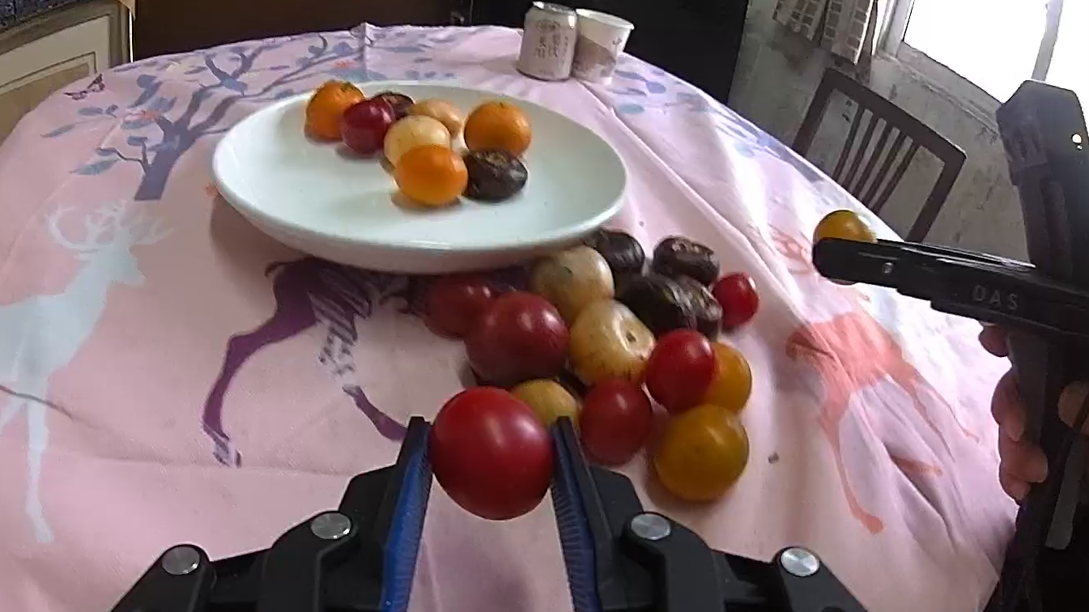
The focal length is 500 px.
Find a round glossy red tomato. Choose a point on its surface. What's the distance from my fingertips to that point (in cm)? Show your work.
Where the fingertips would meet: pixel (487, 440), depth: about 13.1 cm
Round glossy red tomato: pixel (682, 363), depth: about 17.5 cm
Ahead = object depth - fingertip depth = 17.5 - 13.1 = 4.4 cm
Right of the fingertips: about 7.2 cm
Down from the fingertips: about -1.5 cm
Total distance = sqrt(ahead^2 + right^2 + down^2) = sqrt(4.4^2 + 7.2^2 + (-1.5)^2) = 8.6 cm
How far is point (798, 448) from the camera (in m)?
0.191
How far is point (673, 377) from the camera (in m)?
0.176
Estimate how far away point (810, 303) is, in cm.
28.5
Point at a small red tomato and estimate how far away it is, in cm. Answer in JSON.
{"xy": [488, 448], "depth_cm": 10.3}
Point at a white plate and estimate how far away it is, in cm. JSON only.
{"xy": [331, 202], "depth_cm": 27.3}
